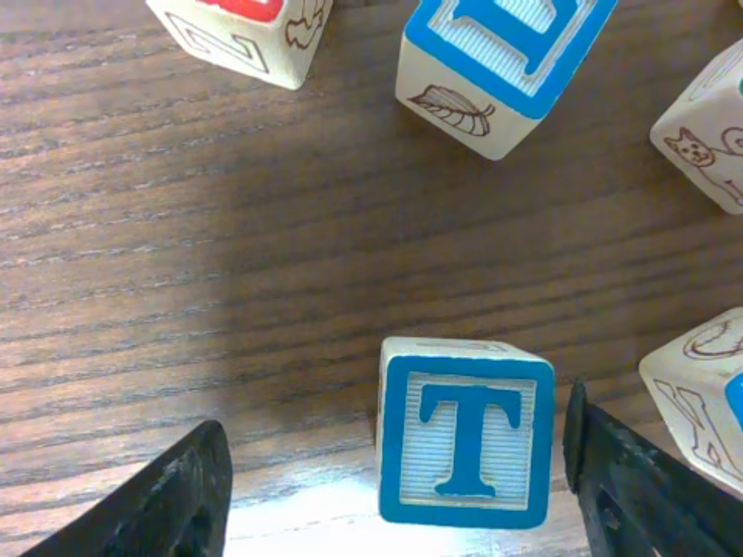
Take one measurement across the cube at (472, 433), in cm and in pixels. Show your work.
Actual size ≈ 3.0 cm
Endpoints: (377, 429), (551, 437)
Apparent size = √((551 - 377)² + (437 - 429)²) = 174 px
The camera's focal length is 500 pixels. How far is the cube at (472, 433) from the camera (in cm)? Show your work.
Distance = focal length · actual size / apparent size = 500 · 3.0 / 174 = 8.6 cm
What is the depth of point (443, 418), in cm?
8.7
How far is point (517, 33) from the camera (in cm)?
8.9
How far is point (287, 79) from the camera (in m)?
0.112
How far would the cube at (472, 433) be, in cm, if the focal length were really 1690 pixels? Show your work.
Distance = focal length · actual size / apparent size = 1690 · 3.0 / 174 = 29.1 cm
